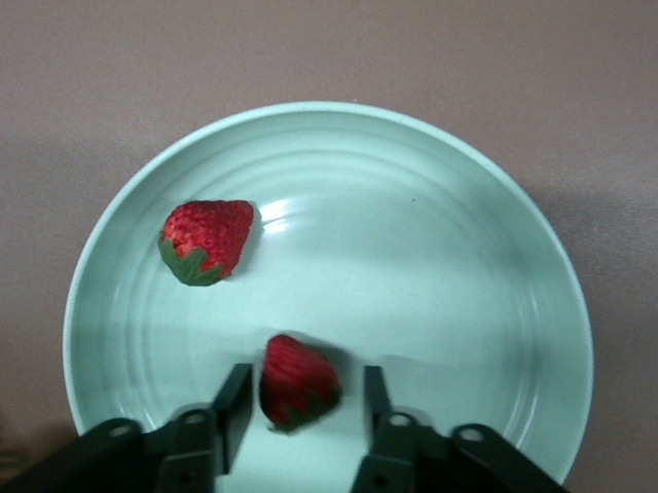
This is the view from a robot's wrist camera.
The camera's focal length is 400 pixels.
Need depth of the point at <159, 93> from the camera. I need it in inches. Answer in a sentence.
It's roughly 7 inches from the lens.
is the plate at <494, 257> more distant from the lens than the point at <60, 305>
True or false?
False
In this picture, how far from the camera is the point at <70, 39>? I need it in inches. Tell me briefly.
Close to 7 inches.
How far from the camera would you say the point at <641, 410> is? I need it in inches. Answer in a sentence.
It's roughly 7 inches from the lens.
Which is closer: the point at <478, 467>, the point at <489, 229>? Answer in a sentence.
Pretty sure it's the point at <478, 467>.
